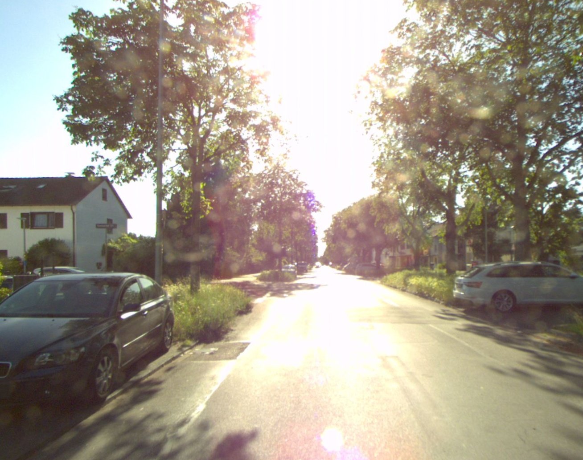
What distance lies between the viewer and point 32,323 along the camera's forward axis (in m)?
5.79

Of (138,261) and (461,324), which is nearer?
(461,324)

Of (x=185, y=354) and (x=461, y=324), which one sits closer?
(x=185, y=354)

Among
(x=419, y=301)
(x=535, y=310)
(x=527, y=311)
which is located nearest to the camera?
(x=535, y=310)

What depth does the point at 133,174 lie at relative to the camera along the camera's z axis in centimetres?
1136

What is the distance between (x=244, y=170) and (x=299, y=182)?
1033 inches

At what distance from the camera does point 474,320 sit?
11.3 m

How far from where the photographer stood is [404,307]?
47.7 ft

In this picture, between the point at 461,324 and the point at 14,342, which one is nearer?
the point at 14,342

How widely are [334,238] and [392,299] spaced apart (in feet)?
170

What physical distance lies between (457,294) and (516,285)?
5.76ft

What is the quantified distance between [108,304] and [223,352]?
260cm

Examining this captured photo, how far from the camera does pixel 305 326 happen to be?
1029cm

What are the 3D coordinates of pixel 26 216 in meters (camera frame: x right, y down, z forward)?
(-19.91, -0.89, 32.22)

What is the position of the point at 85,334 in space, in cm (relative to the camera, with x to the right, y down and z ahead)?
(-240, 124, 484)

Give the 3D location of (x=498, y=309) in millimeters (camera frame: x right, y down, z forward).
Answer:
(6126, 2338, 11411)

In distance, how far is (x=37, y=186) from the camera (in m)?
35.0

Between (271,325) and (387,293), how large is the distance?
38.4ft

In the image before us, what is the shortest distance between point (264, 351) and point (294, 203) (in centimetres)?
3002

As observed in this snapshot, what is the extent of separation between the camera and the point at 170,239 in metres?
29.9

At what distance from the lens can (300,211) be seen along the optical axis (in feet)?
145

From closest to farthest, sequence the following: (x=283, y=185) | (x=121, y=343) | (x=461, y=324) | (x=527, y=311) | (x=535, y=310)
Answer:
(x=121, y=343)
(x=461, y=324)
(x=535, y=310)
(x=527, y=311)
(x=283, y=185)

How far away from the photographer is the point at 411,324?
10.6 metres
